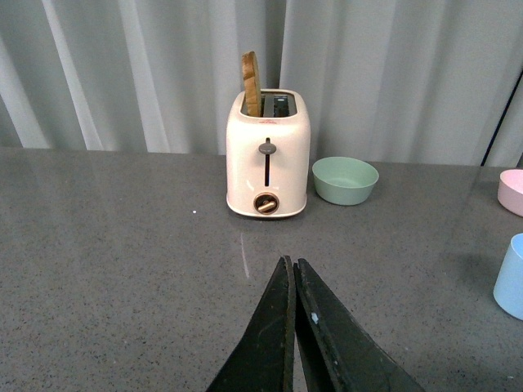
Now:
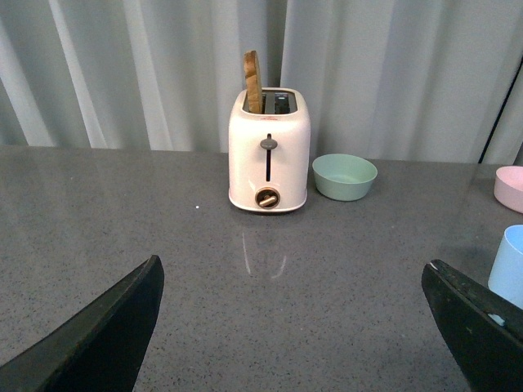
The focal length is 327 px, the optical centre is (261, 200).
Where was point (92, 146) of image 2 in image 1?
[88, 148]
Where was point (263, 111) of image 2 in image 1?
[262, 113]
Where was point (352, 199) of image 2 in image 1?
[353, 204]
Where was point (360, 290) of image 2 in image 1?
[362, 300]
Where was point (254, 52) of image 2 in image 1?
[252, 53]
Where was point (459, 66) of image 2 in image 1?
[462, 67]
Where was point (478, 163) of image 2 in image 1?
[481, 166]
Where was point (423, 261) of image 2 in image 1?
[426, 269]
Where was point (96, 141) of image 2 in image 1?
[92, 143]
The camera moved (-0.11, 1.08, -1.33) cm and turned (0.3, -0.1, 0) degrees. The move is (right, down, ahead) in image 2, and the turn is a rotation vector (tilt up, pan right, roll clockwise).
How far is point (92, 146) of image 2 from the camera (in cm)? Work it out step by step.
In image 1: (88, 148)
Lens distortion: small
Corrected for the turn = (88, 148) rotated by (-0.3, 0.1, 0) degrees = (89, 150)
Shift in y = 150 − 146 = 4 px, too small to triangulate
Estimated depth ≈ 79.5 cm
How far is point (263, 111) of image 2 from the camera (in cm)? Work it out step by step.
In image 1: (262, 113)
Lens distortion: small
Corrected for the turn = (262, 113) rotated by (-0.3, 0.1, 0) degrees = (263, 115)
Shift in y = 115 − 111 = 4 px, too small to triangulate
Estimated depth ≈ 55.0 cm
